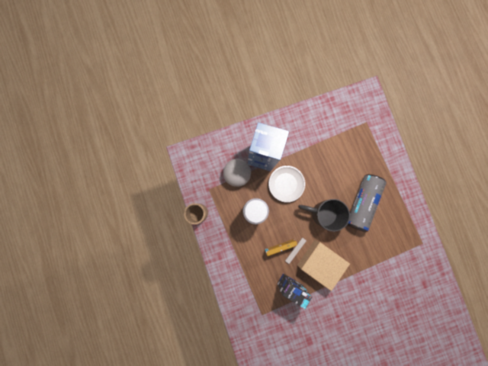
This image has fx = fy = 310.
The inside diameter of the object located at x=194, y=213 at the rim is 0.042 metres.
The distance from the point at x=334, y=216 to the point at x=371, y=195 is 0.103 metres.
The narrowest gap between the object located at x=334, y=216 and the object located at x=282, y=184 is 0.017 metres.
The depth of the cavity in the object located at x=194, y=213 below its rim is 0.062 metres.
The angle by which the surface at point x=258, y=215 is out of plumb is 90 degrees.
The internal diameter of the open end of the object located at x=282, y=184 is 0.084 metres.
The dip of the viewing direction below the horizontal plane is 86 degrees.
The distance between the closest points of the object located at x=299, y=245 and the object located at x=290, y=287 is 0.027 metres.
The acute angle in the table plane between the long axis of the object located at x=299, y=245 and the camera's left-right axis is 52 degrees.
